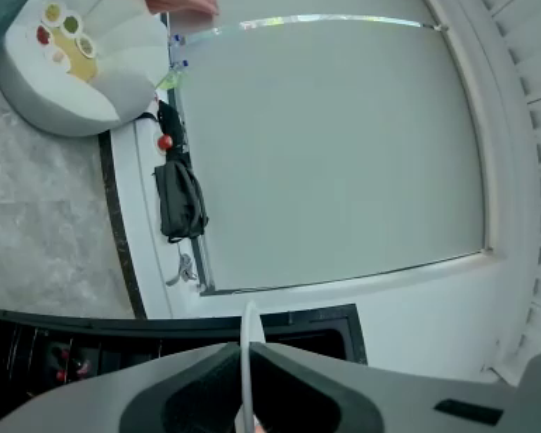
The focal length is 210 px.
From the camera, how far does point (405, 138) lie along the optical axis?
1.232 m

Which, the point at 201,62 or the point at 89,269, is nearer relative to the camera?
the point at 89,269

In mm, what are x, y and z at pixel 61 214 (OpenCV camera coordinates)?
(-945, -38, 703)

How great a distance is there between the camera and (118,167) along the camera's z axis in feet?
3.329

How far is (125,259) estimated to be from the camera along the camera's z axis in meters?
1.052

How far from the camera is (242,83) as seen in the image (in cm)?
121.7

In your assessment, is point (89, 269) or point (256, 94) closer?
point (89, 269)

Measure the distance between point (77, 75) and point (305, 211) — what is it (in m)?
1.365

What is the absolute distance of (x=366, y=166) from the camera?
4.074 feet

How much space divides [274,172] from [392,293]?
3.133ft

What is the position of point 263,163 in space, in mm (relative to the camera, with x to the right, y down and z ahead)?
(-38, -311, 1243)

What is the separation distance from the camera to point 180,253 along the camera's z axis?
44.31 inches

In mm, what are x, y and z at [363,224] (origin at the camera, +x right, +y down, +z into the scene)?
(563, 39, 1258)

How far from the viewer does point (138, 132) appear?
100.5cm

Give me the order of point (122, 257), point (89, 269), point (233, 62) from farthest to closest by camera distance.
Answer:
point (233, 62) → point (122, 257) → point (89, 269)

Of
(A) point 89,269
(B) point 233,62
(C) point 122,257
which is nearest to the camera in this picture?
(A) point 89,269

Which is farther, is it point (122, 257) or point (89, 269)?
point (122, 257)

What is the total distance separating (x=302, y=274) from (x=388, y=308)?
53.8 centimetres

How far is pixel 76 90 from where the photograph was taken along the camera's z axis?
0.584m

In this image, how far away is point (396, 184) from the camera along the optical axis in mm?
1247

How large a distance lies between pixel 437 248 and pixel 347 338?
4.690 ft

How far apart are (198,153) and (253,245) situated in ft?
2.150

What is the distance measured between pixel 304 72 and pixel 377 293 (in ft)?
4.447
